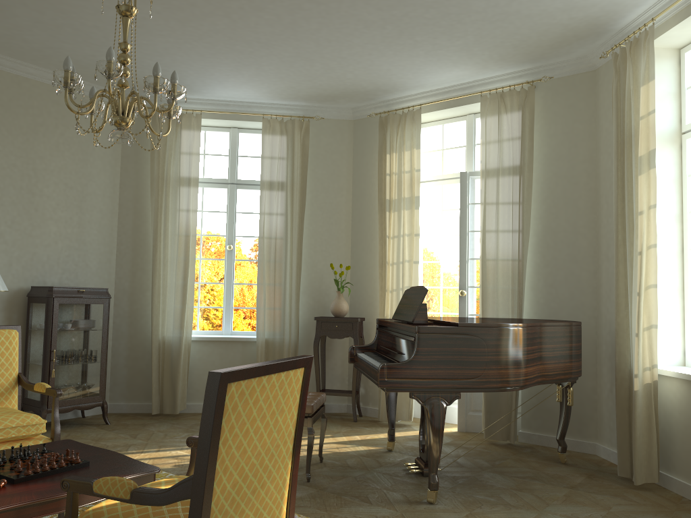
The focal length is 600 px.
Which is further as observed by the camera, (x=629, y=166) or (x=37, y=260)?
(x=37, y=260)

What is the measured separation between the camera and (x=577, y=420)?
542cm

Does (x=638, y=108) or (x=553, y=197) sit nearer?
(x=638, y=108)

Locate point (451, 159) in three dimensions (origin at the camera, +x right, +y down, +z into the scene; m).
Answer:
(1.20, -1.12, 6.75)

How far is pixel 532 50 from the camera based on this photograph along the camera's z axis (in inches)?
213

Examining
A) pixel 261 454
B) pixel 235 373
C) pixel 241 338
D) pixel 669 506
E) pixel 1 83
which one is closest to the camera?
pixel 235 373

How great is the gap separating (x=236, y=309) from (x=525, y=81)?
412cm

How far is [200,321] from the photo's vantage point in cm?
718

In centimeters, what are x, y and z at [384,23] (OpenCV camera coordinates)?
(32, -194, 493)

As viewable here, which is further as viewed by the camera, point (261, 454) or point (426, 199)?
point (426, 199)

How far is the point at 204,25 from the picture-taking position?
16.6ft

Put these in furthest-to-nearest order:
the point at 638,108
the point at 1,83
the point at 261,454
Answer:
1. the point at 1,83
2. the point at 638,108
3. the point at 261,454

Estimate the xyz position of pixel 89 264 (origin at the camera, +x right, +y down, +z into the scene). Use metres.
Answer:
(-2.80, 0.06, 6.54)

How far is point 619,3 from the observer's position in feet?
14.9

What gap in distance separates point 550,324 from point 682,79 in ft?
7.43

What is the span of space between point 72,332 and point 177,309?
113 cm

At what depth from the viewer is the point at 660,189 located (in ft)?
15.5

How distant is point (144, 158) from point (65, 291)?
1887mm

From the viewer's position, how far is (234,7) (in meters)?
4.72

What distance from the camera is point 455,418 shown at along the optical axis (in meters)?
6.48

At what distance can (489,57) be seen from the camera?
5.58 meters

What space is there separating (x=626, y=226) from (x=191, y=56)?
4.15 metres

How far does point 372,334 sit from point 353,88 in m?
2.76
